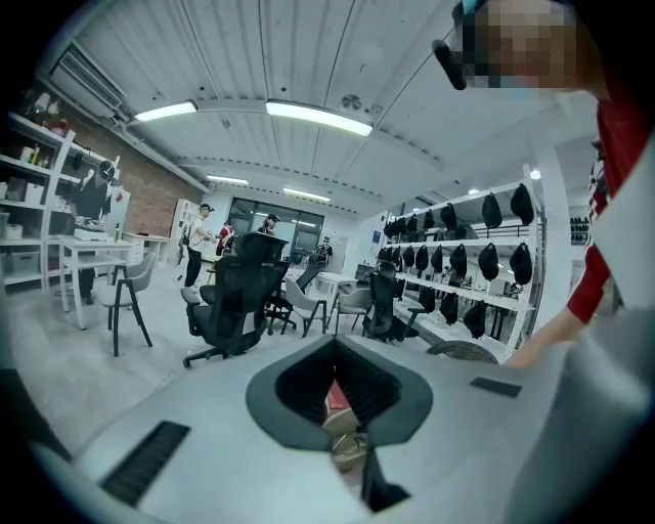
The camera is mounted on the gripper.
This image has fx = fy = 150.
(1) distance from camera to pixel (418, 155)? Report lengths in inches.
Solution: 70.1 inches
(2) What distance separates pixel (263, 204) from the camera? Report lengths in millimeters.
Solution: 4337 millimeters
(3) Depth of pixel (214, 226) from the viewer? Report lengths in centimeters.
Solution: 423.6 centimeters
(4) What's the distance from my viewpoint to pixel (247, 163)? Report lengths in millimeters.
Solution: 3050 millimeters
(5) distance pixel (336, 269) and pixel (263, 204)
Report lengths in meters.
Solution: 3.039 meters
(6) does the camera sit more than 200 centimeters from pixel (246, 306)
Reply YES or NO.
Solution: NO
